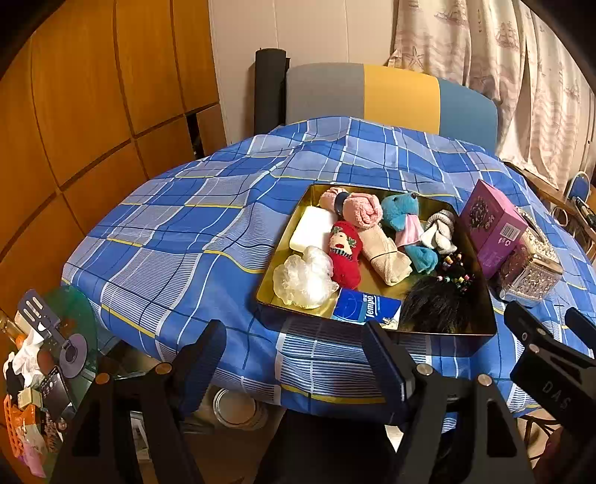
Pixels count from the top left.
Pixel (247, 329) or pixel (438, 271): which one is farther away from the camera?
pixel (438, 271)
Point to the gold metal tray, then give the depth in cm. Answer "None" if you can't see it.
(477, 324), 20.5 cm
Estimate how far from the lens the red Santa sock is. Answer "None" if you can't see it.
around 28.8 cm
